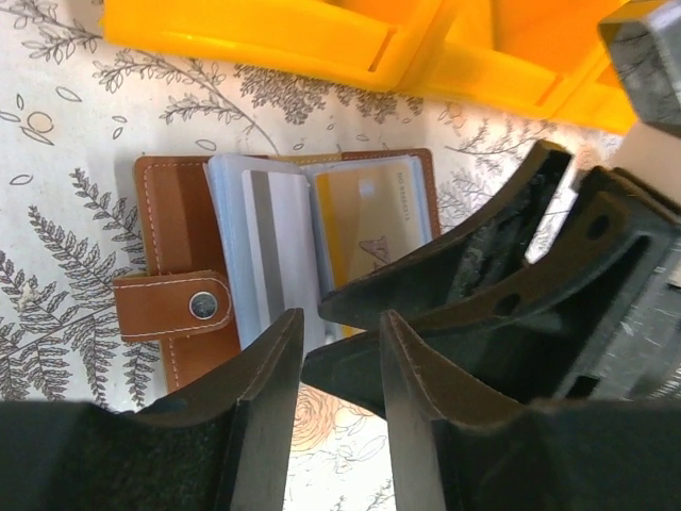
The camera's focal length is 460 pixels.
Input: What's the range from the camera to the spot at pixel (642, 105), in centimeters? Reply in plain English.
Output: From the lens, the spot at pixel (642, 105) is about 14.3 centimeters away.
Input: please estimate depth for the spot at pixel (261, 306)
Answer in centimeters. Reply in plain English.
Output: The depth of the spot at pixel (261, 306) is 16.8 centimeters.
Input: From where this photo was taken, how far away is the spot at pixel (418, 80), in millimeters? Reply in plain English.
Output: In this image, the depth of the spot at pixel (418, 80) is roughly 210 millimeters.
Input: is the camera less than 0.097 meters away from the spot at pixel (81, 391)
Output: no
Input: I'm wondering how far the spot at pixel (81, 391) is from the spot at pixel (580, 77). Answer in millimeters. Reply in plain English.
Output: Between the spot at pixel (580, 77) and the spot at pixel (81, 391), the distance is 288 millimeters.
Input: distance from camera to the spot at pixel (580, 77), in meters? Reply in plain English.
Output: In camera coordinates, the spot at pixel (580, 77) has a depth of 0.253 meters.
